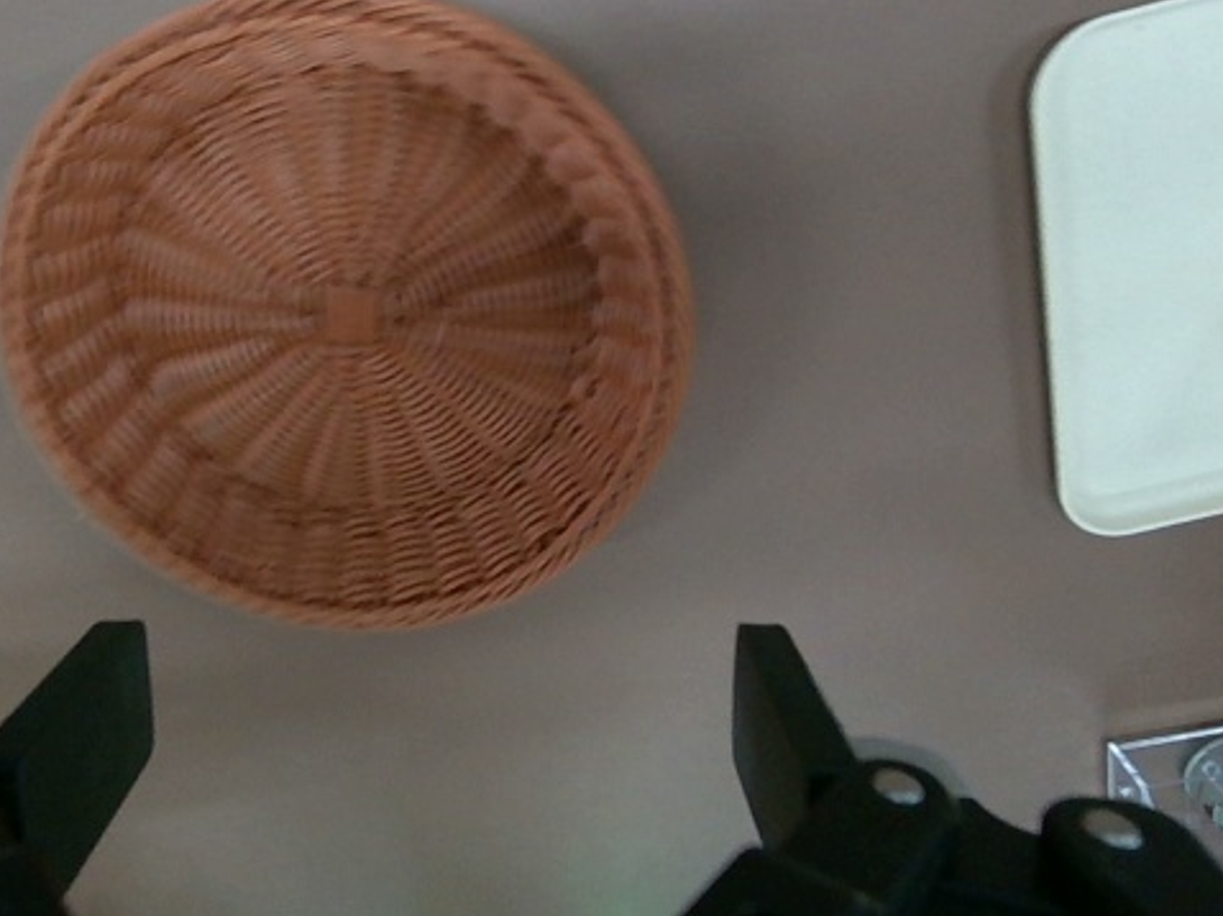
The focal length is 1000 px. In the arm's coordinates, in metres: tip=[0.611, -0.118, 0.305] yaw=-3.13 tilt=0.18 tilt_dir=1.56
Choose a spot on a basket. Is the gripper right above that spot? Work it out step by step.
Basket: pixel (344, 292)
Where the gripper would land: (493, 214)
Error right in the image ≈ -0.068 m
Error up in the image ≈ -0.036 m
Image right, in the arm's axes = (cos(yaw), sin(yaw)) = (cos(-3.13), sin(-3.13)) = (-1.000, -0.012)
Image up, in the arm's axes = (-sin(yaw), cos(yaw)) = (0.012, -1.000)
Move = error right × image right + error up × image up = -0.068 × (-1.000, -0.012) + (-0.036) × (0.012, -1.000) = (0.068, 0.037) m
Goal = tip + move = (0.611, -0.118) + (0.068, 0.037) = (0.679, -0.081) m
Distance to move = √(0.068² + 0.037²) = 0.077 m
Lined up (within 0.02 m)? 0.077 ≥ 0.02, so no
